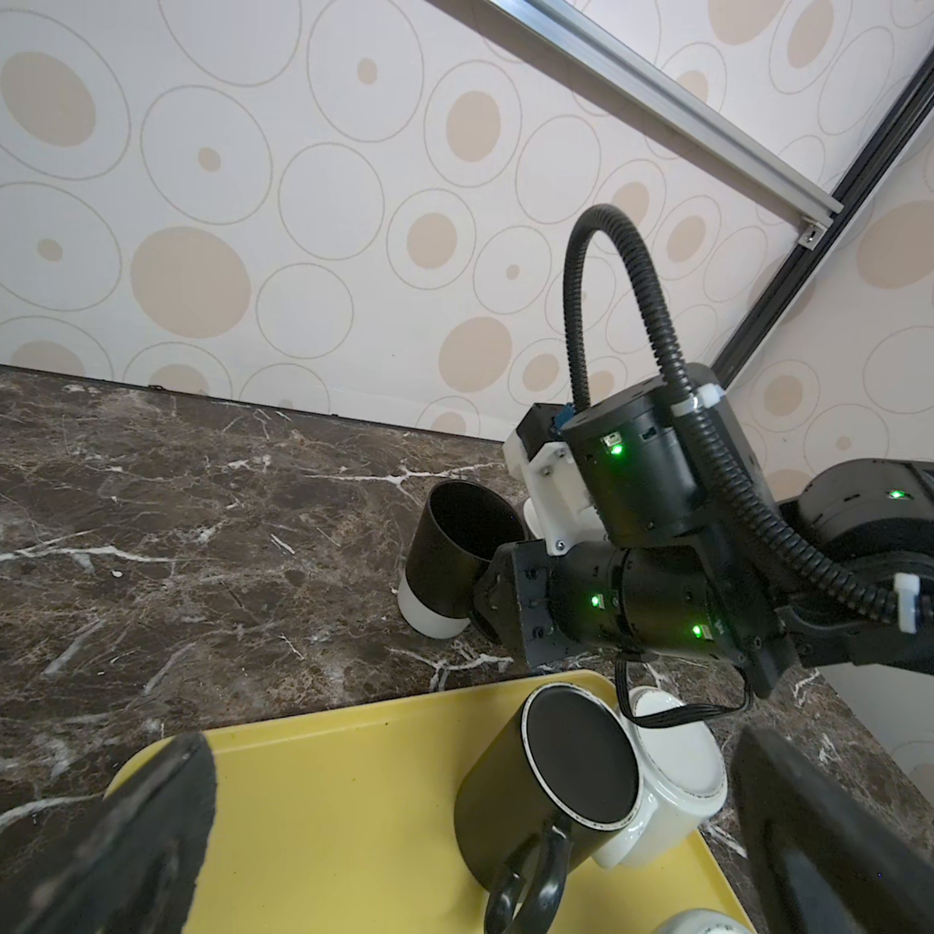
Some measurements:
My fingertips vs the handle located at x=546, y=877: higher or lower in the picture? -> Higher
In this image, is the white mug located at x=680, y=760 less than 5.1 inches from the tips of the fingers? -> No
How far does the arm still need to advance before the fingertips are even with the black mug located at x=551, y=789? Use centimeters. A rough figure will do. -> 11 centimeters
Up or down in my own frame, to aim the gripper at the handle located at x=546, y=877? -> Down
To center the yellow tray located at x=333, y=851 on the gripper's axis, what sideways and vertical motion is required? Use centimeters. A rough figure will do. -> 8 centimeters to the left, 23 centimeters down
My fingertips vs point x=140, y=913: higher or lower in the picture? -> Higher
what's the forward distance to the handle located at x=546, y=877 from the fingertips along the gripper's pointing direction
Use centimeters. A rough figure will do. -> 8 centimeters
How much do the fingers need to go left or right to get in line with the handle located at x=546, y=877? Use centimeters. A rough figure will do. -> 4 centimeters to the right
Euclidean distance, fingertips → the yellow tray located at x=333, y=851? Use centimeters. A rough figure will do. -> 27 centimeters
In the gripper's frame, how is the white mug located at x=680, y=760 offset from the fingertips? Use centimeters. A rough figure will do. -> 14 centimeters to the right, 23 centimeters down, 16 centimeters forward
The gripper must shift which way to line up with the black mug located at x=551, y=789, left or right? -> Right
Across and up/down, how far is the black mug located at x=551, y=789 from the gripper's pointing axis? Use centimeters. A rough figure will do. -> 4 centimeters to the right, 18 centimeters down
